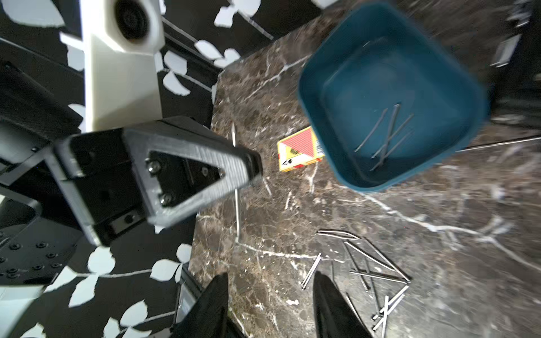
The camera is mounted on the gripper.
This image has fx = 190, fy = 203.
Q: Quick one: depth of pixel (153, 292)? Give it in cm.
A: 68.0 cm, roughly.
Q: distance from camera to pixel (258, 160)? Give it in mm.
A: Somewhere near 111 mm.
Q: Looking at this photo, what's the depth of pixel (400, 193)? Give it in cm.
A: Roughly 27.1 cm from the viewpoint.
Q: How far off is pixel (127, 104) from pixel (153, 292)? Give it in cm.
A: Estimated: 77.5 cm.
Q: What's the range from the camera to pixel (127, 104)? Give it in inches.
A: The depth is 5.1 in.
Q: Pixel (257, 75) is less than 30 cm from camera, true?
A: No.
